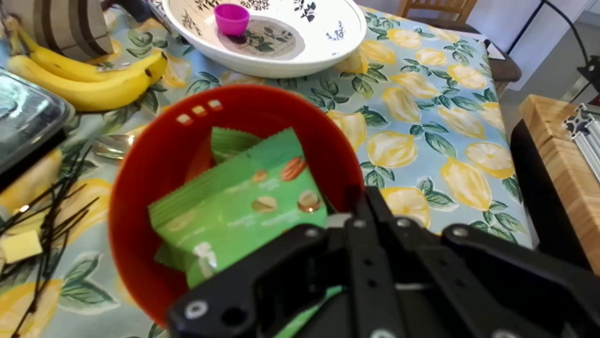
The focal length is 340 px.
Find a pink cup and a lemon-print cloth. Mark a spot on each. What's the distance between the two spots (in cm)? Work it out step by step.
Pink cup: pixel (232, 19), depth ≈ 59.0 cm
Lemon-print cloth: pixel (417, 136), depth ≈ 53.0 cm
Difference in the image plane ≈ 36.1 cm
Depth difference = 59.0 - 53.0 = 6.0 cm
Straight-line distance = √(difference in the image plane² + depth difference²) = √(36.1² + 6.0²) = 36.6 cm
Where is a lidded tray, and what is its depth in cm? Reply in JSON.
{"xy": [28, 113], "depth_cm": 35.4}
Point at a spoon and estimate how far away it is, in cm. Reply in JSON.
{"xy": [113, 145], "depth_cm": 39.0}
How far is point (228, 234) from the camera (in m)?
0.14
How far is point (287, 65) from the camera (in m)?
0.47
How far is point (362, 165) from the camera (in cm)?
47.1
